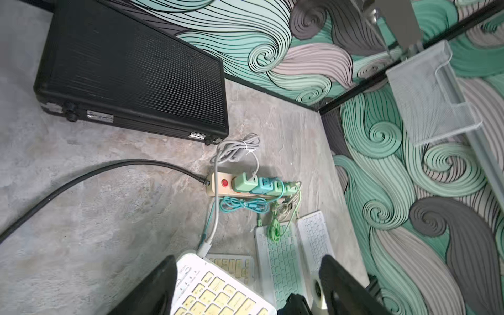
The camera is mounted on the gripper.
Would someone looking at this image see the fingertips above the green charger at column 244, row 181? No.
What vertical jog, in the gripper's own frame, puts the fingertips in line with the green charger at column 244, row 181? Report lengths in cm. Down 11.4 cm.
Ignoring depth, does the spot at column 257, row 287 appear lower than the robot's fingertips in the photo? Yes.
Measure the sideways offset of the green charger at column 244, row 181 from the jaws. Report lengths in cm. Left 0.9 cm.
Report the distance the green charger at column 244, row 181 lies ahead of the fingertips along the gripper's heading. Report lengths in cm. 24.9 cm.
